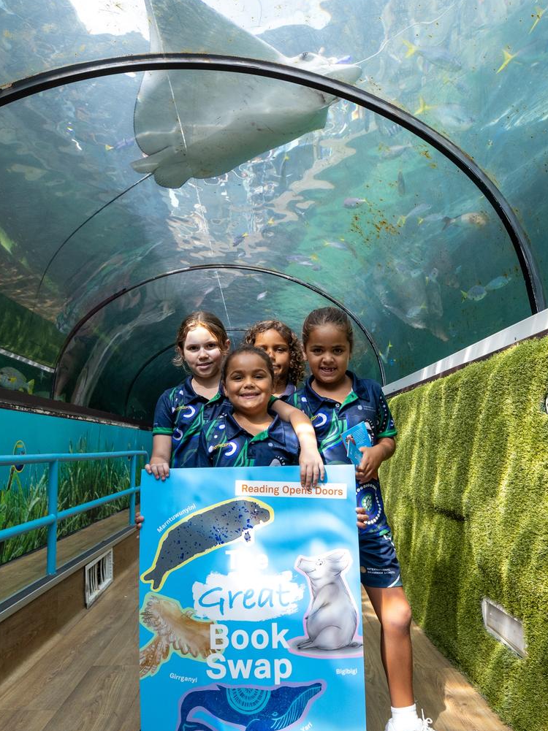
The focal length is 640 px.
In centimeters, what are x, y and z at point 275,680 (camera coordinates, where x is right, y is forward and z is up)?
(1, 185, -91)

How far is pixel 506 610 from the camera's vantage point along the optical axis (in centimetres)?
239

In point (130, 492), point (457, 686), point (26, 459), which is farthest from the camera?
point (130, 492)

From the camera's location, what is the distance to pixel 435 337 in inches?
257

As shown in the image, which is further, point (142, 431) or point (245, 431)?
point (142, 431)

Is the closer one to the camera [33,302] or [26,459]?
[26,459]

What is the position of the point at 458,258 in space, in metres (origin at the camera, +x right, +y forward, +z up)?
(1.58, 5.50, 0.92)

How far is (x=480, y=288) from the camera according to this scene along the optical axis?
206 inches

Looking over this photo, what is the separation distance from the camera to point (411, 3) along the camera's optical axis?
397 centimetres

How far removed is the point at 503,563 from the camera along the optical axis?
7.96 ft

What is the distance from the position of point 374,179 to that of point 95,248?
324cm

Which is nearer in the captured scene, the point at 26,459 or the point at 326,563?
the point at 326,563

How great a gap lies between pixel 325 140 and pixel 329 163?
13.3 inches

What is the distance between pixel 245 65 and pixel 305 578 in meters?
3.81

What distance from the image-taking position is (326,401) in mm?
2386

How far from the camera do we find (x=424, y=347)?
6868mm

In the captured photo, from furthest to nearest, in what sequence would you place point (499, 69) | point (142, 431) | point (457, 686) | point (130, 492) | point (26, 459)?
point (142, 431), point (130, 492), point (499, 69), point (26, 459), point (457, 686)

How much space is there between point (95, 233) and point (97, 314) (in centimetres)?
215

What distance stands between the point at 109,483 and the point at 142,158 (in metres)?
4.07

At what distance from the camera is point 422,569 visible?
3.74m

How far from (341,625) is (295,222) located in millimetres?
5608

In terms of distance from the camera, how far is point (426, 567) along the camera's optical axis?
3659 mm

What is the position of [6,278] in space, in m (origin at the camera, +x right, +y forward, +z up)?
(-2.46, 5.92, 0.80)
